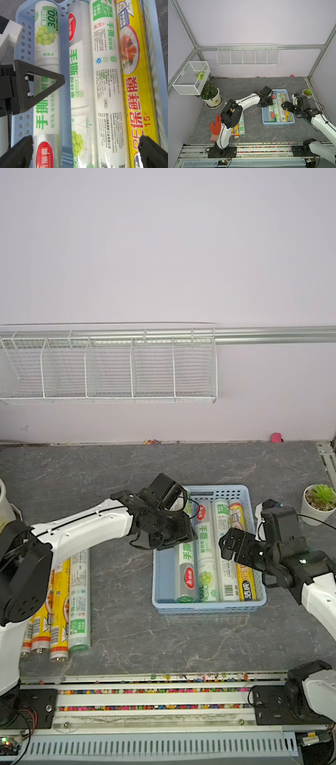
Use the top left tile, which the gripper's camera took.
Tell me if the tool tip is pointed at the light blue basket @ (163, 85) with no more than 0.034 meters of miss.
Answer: No
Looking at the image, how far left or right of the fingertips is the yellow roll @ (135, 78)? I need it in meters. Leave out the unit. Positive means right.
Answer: 0.07
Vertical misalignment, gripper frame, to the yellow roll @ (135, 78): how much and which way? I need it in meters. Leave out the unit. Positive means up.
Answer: 0.02
